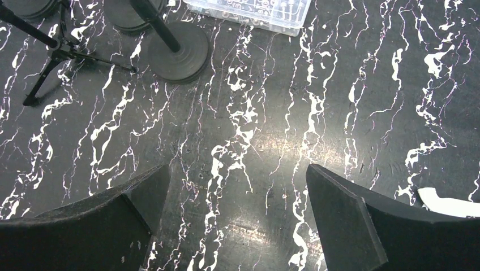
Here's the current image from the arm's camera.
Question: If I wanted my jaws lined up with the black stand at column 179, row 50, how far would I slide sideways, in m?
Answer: 0.095 left

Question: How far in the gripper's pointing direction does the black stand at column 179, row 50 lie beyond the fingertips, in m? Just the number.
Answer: 0.290

